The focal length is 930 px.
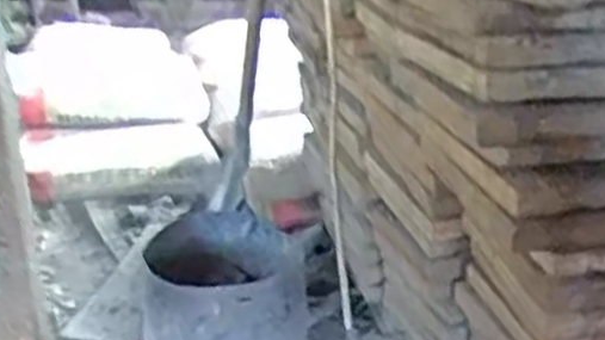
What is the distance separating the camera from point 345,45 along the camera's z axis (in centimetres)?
139.7

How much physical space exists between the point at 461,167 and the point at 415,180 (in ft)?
0.581

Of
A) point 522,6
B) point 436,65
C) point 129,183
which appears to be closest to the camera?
point 522,6

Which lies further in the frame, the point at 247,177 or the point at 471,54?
the point at 247,177

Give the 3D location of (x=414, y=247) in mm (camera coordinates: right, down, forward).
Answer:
(152, 105, 1244)

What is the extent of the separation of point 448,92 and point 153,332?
80.4cm

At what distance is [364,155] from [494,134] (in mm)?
590

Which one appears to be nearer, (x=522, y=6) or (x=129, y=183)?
(x=522, y=6)

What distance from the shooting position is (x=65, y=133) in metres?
2.303

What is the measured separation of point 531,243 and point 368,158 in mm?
577

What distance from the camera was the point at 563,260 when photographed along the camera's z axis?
910 mm

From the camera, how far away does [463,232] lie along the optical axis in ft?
3.997

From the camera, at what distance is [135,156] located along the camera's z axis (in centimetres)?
264.3

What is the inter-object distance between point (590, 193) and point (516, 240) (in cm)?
9.5

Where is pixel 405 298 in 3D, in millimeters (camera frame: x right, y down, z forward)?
(158, 198, 1412)

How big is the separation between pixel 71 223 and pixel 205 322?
71.7 centimetres

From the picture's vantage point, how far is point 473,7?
0.921m

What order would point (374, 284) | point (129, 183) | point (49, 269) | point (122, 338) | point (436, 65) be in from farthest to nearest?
point (129, 183) → point (49, 269) → point (122, 338) → point (374, 284) → point (436, 65)

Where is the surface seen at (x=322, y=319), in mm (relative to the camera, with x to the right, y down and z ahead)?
(38, 282, 1743)

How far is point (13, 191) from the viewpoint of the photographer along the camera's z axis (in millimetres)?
370

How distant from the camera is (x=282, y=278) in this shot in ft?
4.896

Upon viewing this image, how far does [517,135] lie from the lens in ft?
2.857

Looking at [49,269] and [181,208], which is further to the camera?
[181,208]
